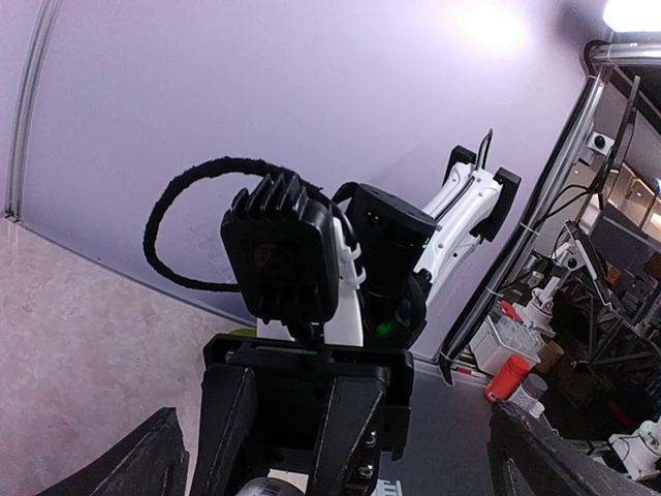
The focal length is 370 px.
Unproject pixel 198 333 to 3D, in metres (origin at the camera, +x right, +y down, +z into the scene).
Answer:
(-0.216, 0.138, 0.559)

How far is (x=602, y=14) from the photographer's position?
0.474 meters

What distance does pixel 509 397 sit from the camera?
667 mm

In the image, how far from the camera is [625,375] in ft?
7.803

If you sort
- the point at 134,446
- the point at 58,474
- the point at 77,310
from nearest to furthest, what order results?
the point at 134,446 → the point at 58,474 → the point at 77,310

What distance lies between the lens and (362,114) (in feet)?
1.881

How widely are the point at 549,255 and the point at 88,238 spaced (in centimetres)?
95.8

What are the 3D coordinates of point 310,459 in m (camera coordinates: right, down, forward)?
(-0.010, 0.098, 0.151)

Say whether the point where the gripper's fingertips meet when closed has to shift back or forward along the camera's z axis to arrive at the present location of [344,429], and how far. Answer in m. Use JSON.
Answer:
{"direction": "forward", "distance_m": 0.024}

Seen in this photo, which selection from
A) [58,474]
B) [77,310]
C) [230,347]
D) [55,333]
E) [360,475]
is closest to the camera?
[360,475]

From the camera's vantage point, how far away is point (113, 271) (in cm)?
58.8

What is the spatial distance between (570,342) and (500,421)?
386.7 centimetres

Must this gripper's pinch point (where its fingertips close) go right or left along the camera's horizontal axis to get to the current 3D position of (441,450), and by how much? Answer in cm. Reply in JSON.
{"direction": "right", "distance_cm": 18.0}

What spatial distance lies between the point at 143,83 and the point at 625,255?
4.300 m

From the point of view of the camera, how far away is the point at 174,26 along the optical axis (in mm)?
503

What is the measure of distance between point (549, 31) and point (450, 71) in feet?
0.746

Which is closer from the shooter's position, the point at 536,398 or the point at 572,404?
the point at 536,398

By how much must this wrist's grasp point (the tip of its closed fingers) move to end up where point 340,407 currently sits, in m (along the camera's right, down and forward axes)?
(0.002, 0.008, 0.031)

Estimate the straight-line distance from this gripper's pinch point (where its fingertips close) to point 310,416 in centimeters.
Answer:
5.9

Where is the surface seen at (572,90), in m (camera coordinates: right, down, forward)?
(0.460, -0.301, 0.546)

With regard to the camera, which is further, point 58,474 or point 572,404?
point 572,404

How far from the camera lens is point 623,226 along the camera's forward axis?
3133 millimetres

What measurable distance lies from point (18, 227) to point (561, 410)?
317.4 centimetres

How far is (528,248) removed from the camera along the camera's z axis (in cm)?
64.1

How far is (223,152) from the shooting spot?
593mm

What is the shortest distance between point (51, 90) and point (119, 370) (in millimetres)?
559
